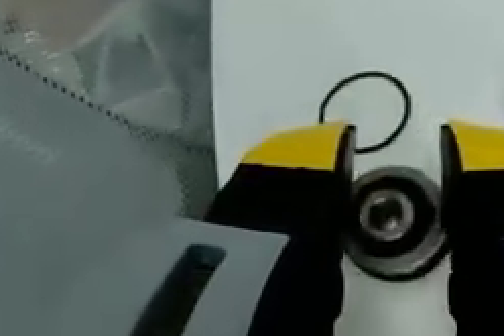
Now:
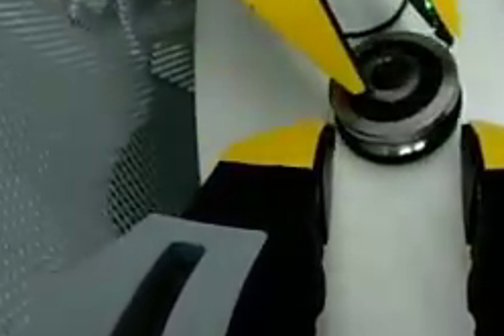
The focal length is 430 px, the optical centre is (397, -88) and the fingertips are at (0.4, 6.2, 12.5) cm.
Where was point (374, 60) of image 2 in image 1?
[372, 198]
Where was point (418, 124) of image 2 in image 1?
[413, 260]
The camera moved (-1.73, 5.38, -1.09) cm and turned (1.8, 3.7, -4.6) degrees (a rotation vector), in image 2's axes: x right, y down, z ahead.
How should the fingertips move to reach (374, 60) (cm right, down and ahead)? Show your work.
Match in image 1: (372, 198)
Lens distortion: too large to triangulate
Depth by eye: about 13.1 cm
Right of the camera: about -0.7 cm
Down from the camera: about 4.7 cm
From the fingertips = (right, down, depth) - fingertips = (-0.7, 4.7, 13.1) - (0.4, 6.2, 12.5) = (-1.1, -1.5, 0.6) cm
Would the fingertips close on that exact spot? maybe
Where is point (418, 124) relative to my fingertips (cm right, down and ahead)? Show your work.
Match in image 1: (413, 260)
Lens distortion: too large to triangulate
Depth by eye: about 11.2 cm
Right of the camera: about 0.6 cm
Down from the camera: about 6.0 cm
From the fingertips = (right, down, depth) - fingertips = (0.6, 6.0, 11.2) - (0.4, 6.2, 12.5) = (0.2, -0.2, -1.3) cm
Would the fingertips close on that exact spot? yes
